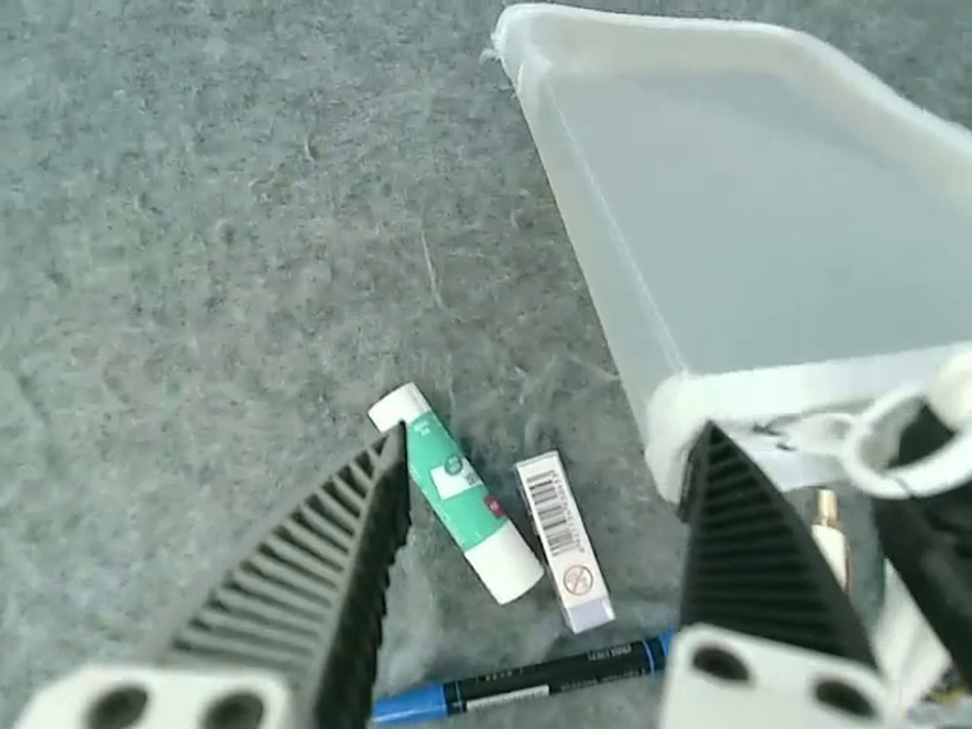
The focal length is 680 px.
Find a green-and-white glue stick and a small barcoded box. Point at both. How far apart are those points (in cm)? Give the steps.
Green-and-white glue stick: at (457, 492), depth: about 23.7 cm
Small barcoded box: at (562, 524), depth: about 24.1 cm
Offset in the image plane: about 3.9 cm
Depth offset = 24.1 - 23.7 = 0.4 cm
Distance = sqrt(offset in the image plane^2 + depth offset^2) = sqrt(3.9^2 + 0.4^2) = 3.9 cm
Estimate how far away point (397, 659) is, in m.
0.241
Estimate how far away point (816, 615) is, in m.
0.080
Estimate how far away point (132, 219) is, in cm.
26.2
